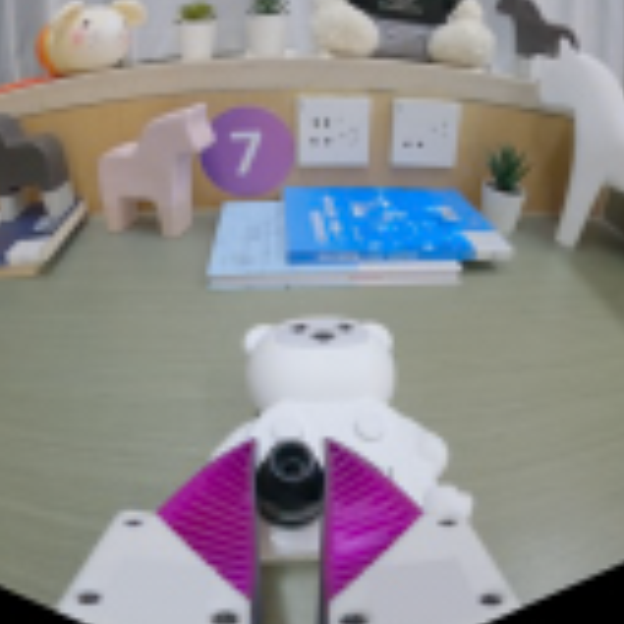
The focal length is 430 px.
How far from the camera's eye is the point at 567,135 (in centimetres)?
50.1

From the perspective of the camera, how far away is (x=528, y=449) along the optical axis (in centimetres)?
24.7

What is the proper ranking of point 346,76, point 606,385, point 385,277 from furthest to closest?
point 346,76
point 385,277
point 606,385

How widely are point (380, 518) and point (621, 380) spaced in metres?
0.310

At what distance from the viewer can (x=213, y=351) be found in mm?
323

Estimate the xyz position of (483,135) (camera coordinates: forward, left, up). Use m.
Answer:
(0.500, -0.230, 0.227)

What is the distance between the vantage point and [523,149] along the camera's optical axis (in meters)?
0.514

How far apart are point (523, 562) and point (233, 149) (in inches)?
19.80

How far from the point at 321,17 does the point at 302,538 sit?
0.537m

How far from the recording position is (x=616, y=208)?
21.51 inches

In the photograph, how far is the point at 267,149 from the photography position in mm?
494

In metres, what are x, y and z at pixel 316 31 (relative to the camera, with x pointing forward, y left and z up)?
(0.455, -0.011, 0.347)

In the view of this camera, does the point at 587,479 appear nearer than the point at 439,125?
Yes

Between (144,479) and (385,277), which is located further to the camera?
(385,277)

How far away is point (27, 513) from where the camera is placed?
0.629 ft

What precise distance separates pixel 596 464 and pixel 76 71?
28.53 inches

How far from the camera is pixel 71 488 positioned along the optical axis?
213 millimetres

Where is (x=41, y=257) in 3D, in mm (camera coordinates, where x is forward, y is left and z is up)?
(391, 287, 53)

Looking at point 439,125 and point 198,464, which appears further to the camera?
point 439,125

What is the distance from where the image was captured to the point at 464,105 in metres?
0.475

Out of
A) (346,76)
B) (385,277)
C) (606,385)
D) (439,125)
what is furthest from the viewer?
(439,125)

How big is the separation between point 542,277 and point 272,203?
1.083ft

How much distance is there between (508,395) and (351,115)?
35.9cm
